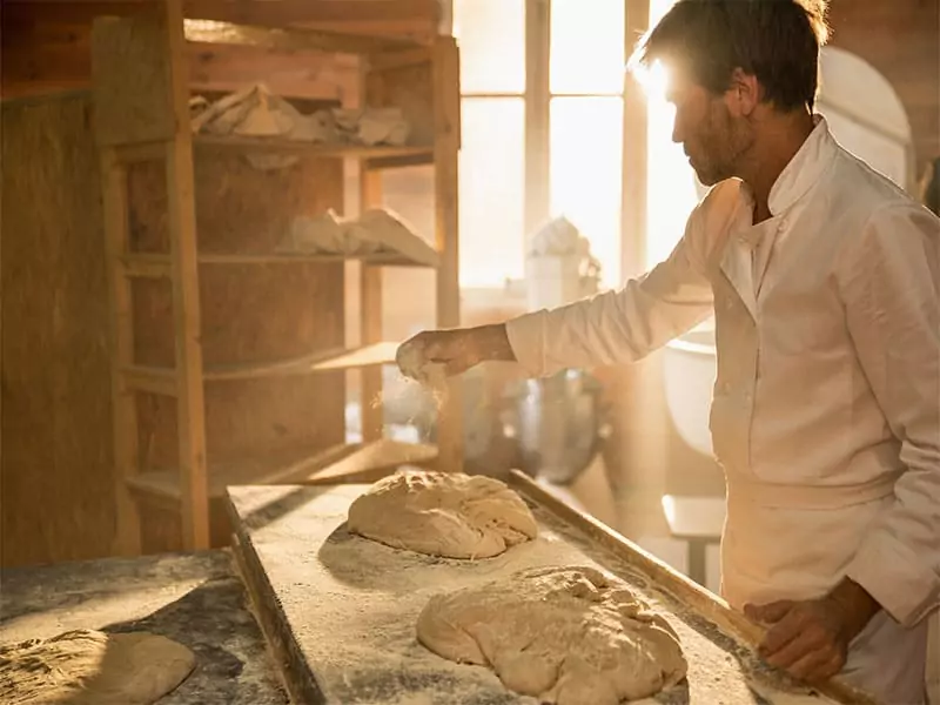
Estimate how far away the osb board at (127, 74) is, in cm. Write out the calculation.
Endpoints: (127, 17), (135, 143)
Physical size: about 32.6 cm
Apparent size = sqrt((135 - 127)^2 + (143 - 17)^2) = 126 px
Focal length: about 1020 px
Depth = focal length * physical size / apparent size = 1020 * 32.6 / 126 = 263.9 cm
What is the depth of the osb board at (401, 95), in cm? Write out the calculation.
Endpoints: (409, 64), (409, 145)
Physical size: about 24.8 cm
Apparent size = 145 - 64 = 81 px
Depth = focal length * physical size / apparent size = 1020 * 24.8 / 81 = 312.3 cm
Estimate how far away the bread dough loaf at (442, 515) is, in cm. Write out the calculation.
Endpoints: (348, 510), (537, 525)
Physical size: about 33.4 cm
Apparent size = sqrt((537 - 348)^2 + (525 - 510)^2) = 190 px
Depth = focal length * physical size / apparent size = 1020 * 33.4 / 190 = 179.3 cm
